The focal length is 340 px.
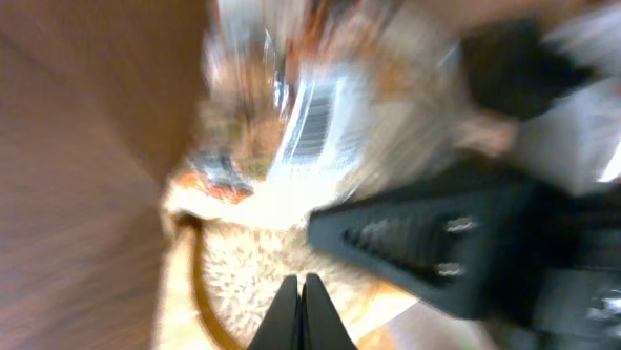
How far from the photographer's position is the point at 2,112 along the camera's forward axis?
0.298 feet

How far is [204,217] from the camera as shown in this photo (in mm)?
125

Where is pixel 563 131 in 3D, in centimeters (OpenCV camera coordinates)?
(9.0, -1.5, 12.1)

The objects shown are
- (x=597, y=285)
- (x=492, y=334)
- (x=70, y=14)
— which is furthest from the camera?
(x=492, y=334)

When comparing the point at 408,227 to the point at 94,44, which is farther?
the point at 408,227

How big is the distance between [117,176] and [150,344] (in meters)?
0.074

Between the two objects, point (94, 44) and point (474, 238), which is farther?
point (474, 238)

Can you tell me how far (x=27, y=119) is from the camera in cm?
9.4

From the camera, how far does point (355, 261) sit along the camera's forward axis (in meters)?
0.140

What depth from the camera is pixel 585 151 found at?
0.121 m

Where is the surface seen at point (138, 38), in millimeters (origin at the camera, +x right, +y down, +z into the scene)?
(-53, -42, 103)

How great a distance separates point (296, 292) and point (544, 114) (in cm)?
10.9

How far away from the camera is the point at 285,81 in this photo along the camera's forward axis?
131mm

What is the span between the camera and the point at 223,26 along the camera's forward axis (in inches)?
4.59

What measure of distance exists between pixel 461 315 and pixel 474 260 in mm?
27

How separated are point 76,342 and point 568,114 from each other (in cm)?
19.3

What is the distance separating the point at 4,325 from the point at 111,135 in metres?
0.070

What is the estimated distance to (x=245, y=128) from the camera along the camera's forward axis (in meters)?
0.127

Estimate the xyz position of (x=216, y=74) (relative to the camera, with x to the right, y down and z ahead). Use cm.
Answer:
(-3.3, -3.6, 12.0)

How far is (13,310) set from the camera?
0.350 ft

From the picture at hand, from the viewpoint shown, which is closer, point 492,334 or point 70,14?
point 70,14

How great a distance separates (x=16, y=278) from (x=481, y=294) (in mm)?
165

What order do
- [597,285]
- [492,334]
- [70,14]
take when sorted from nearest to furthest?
[70,14] < [597,285] < [492,334]
